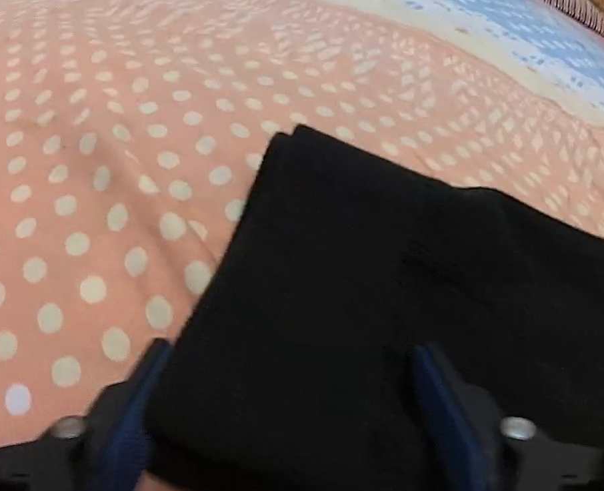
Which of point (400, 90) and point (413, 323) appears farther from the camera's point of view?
point (400, 90)

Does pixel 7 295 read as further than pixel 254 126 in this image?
No

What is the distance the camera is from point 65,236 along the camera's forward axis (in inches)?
5.25

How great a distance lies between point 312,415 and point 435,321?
54 mm

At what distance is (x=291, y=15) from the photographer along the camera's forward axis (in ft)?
1.017

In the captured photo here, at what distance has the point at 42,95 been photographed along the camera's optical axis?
0.174 meters

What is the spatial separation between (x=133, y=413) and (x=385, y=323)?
0.074 meters

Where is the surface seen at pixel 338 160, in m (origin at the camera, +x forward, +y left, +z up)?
(0.144, -0.013, 0.030)

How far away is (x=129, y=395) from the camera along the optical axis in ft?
0.275

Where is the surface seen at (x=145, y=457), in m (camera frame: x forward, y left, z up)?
(0.082, 0.036, -0.050)

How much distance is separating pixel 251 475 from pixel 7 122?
0.193m

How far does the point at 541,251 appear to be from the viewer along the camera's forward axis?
15.1 centimetres

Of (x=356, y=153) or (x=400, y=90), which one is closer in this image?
(x=356, y=153)

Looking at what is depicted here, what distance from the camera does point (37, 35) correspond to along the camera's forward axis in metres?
0.211

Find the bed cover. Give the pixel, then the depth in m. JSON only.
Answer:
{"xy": [6, 187], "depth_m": 0.139}

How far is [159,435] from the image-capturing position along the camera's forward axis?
83mm

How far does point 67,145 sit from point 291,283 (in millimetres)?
123

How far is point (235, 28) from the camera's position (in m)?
0.270
